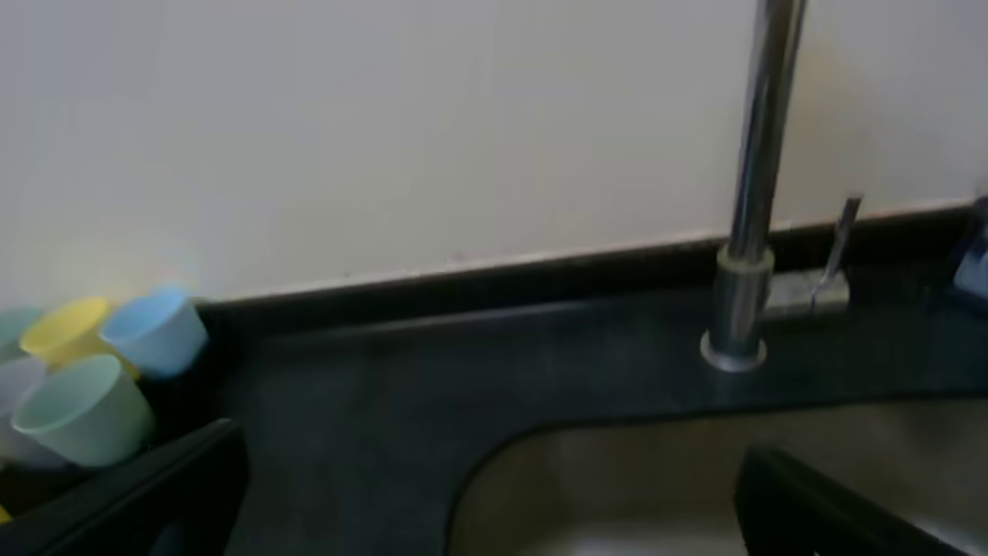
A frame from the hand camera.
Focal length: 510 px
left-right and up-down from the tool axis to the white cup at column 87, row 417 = Left 311 mm / down 194 mm
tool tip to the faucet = 326 mm
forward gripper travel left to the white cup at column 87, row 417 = 211 mm
